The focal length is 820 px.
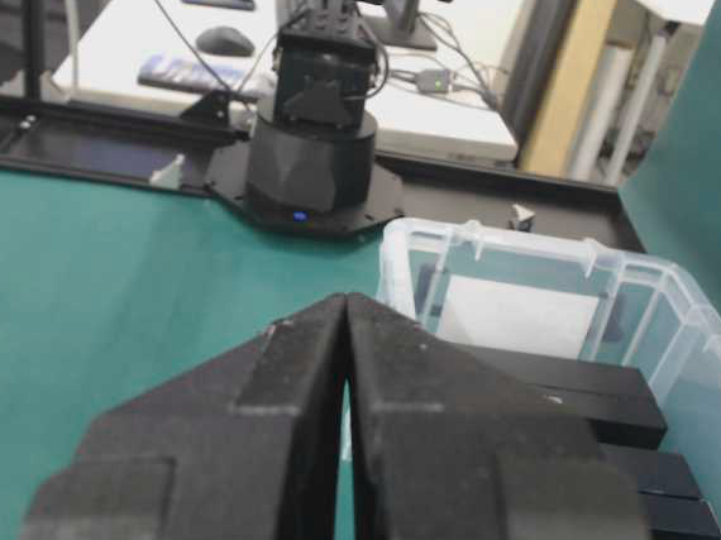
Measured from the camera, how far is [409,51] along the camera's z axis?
159.6 cm

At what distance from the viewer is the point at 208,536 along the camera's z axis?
0.255ft

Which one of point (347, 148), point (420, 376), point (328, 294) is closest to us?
point (420, 376)

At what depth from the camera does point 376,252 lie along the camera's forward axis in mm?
799

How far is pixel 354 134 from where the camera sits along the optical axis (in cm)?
79.3

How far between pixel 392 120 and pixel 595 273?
785mm

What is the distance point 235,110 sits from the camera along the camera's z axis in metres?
1.034

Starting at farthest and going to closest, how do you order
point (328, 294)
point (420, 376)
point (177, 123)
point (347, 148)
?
point (177, 123) → point (347, 148) → point (328, 294) → point (420, 376)

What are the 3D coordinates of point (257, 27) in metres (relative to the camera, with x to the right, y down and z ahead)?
(-0.188, -0.444, 1.508)

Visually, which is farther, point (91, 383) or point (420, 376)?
point (91, 383)

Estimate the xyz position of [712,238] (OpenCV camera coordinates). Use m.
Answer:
(0.309, -0.028, 0.725)

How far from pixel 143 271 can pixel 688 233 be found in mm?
500

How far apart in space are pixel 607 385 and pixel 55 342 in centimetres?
38.3

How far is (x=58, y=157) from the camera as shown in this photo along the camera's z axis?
85.6 cm

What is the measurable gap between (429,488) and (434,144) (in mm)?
1188

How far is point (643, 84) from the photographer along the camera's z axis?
2325 mm

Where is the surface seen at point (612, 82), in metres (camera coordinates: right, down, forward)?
(0.714, -0.530, 2.346)

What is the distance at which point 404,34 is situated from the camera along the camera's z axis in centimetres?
163.5

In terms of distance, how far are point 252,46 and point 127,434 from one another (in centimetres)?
135.4

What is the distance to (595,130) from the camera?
2414 mm

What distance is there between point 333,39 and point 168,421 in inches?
27.39

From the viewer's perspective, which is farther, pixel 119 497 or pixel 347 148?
pixel 347 148

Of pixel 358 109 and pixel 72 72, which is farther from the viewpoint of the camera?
pixel 72 72
